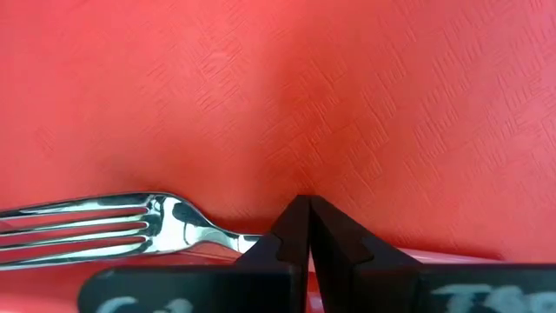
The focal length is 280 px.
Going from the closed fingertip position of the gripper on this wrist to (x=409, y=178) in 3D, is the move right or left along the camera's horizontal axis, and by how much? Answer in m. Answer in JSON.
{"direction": "right", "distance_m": 0.041}

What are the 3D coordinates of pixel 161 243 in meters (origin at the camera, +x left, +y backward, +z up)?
(0.048, -0.114, -0.034)

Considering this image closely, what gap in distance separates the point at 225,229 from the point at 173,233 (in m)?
0.02

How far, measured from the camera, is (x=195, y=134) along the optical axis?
4.12 inches

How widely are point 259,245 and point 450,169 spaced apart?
84 millimetres

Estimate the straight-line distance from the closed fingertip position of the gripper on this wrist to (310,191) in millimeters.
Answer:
7

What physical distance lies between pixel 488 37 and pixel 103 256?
0.17 meters

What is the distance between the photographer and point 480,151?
0.11 m

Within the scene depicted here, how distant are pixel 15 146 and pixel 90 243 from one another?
0.152 feet

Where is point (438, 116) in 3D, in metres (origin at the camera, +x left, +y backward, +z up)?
(-0.058, -0.102, 0.016)

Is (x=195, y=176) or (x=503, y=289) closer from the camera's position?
(x=503, y=289)

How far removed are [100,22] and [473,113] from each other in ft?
0.45

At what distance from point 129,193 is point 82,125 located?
1.20 inches

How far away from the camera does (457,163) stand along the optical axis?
0.354 feet

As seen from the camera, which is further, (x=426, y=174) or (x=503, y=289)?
(x=426, y=174)

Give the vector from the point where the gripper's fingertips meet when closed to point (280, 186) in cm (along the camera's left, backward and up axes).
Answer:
(1.0, 0.0, 0.9)

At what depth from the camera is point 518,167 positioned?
10.8 cm

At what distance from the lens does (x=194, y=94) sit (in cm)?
10.1

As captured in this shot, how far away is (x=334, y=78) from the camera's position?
0.326 feet

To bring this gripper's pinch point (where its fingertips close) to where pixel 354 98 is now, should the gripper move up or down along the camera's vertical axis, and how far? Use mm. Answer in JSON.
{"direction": "up", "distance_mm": 41}

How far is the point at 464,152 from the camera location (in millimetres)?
106

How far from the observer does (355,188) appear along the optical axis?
11.0cm

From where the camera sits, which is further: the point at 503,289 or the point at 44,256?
the point at 44,256

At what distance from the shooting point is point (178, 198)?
111 millimetres

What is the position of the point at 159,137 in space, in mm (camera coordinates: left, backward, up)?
(45, -105, 8)
